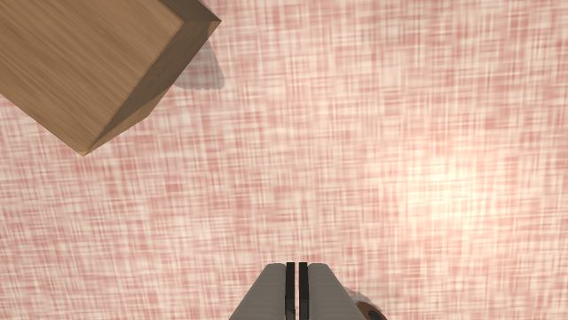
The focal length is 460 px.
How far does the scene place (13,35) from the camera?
0.128 meters

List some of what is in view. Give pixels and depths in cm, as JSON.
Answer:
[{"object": "block", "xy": [96, 60], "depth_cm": 12.9}]

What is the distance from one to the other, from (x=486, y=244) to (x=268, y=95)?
0.390 feet

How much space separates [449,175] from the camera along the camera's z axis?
197 mm

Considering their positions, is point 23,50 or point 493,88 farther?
point 493,88

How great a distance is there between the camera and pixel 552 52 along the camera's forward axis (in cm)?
18.1

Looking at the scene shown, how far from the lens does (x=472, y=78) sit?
0.185 metres

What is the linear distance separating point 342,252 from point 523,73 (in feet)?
0.351

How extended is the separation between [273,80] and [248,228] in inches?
2.68

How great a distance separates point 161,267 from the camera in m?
0.216

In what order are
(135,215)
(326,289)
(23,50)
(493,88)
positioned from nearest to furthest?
(326,289) → (23,50) → (493,88) → (135,215)

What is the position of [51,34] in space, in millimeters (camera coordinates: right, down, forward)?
(-65, -35, 127)

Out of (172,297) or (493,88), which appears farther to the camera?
(172,297)

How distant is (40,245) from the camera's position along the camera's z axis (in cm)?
21.6

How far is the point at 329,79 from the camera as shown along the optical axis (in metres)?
0.187

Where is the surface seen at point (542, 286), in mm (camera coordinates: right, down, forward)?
(120, 58, 211)

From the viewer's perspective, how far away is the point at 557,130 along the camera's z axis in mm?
189
